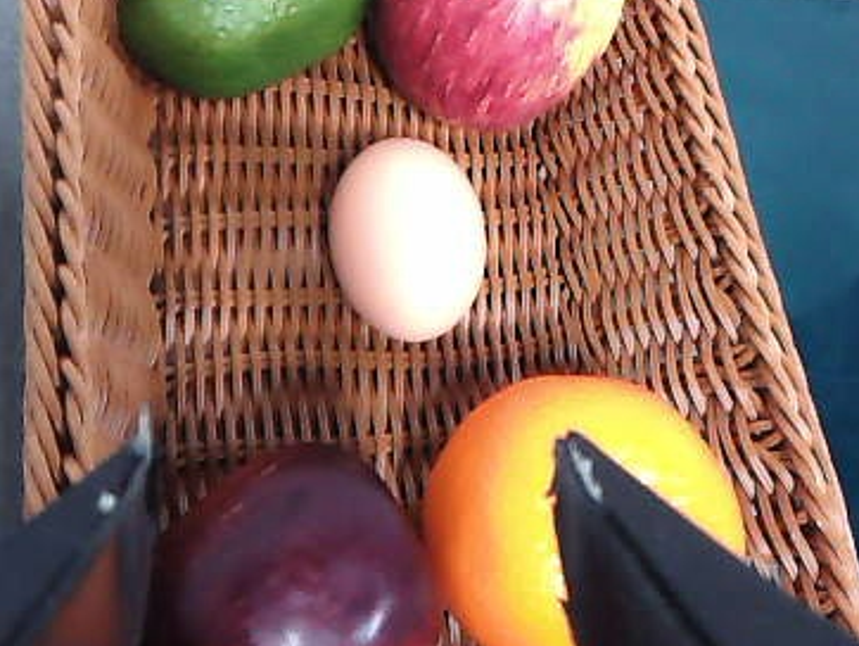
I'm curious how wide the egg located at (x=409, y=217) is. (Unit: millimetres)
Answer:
43 millimetres wide.
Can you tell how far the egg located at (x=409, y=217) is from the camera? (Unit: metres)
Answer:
About 0.292 metres.
